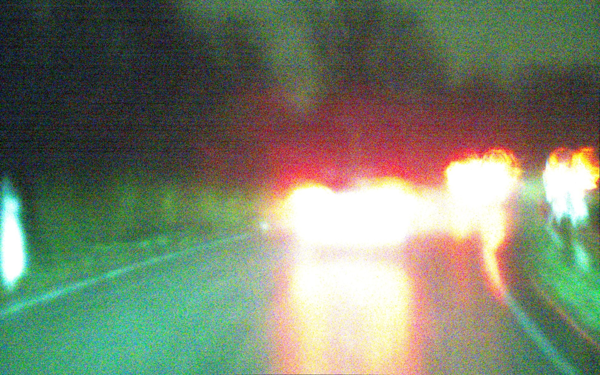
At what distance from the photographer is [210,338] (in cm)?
923

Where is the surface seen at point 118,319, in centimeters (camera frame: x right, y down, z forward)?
(-172, 130, 1027)

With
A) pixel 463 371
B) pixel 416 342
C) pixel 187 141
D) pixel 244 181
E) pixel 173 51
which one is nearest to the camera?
pixel 463 371

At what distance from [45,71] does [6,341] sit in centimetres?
1499

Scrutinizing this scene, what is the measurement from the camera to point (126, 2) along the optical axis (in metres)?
23.5

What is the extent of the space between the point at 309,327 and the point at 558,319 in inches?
104

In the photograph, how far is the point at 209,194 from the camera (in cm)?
3930

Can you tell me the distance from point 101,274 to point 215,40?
77.3ft

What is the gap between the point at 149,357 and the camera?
27.1ft

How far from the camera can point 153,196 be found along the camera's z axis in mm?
34599

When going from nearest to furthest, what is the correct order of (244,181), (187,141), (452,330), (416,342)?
1. (416,342)
2. (452,330)
3. (187,141)
4. (244,181)

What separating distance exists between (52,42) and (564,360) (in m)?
17.3

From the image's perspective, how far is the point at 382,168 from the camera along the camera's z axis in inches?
658

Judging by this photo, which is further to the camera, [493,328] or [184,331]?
[493,328]

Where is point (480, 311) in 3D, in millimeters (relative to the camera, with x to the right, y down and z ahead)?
(1913, 1333, 11245)

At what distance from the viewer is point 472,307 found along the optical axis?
11.7 metres

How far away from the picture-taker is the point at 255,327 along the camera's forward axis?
9.93 meters

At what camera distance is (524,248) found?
58.7ft

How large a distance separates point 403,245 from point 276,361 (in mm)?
8268

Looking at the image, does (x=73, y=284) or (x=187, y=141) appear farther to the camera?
(x=187, y=141)

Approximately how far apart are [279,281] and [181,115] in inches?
730

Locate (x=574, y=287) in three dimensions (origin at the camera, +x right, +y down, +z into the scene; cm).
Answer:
(332, 123, 1282)

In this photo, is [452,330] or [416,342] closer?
[416,342]
